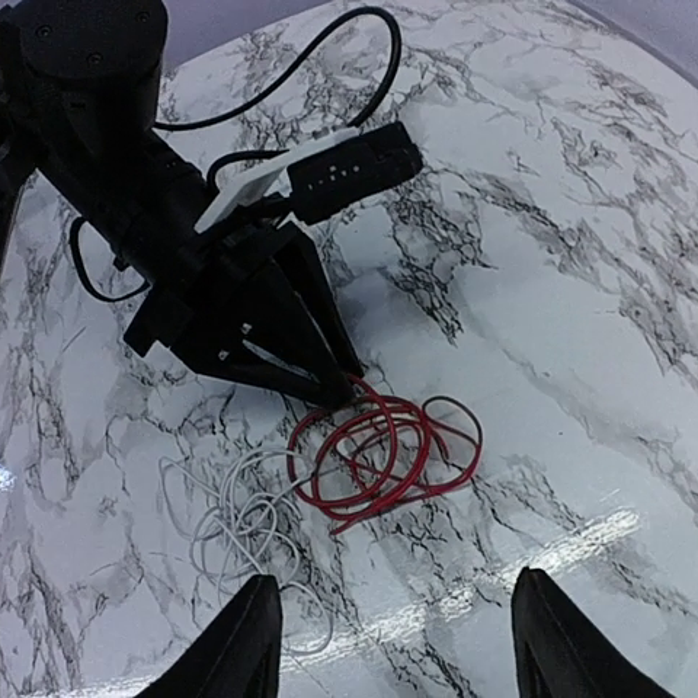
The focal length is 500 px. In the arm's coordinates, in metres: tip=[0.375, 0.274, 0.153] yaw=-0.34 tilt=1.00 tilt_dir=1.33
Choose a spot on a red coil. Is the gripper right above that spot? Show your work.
Red coil: at (384, 490)
Spot straight below the gripper: (444, 607)
Gap right in the image ≈ -0.028 m
Gap up in the image ≈ 0.060 m
Image right, in the arm's axes = (cos(yaw), sin(yaw)) = (cos(-0.34), sin(-0.34)) = (0.943, -0.333)
Image up, in the arm's axes = (-sin(yaw), cos(yaw)) = (0.333, 0.943)
Move = gap right × image right + gap up × image up = -0.028 × (0.943, -0.333) + 0.060 × (0.333, 0.943) = (-0.006, 0.066) m
New position = tip + move = (0.375, 0.274) + (-0.006, 0.066) = (0.369, 0.340) m
Length of the move = √((-0.006)² + 0.066²) = 0.066 m
Lined up (within 0.02 m)? 0.066 ≥ 0.02, so no
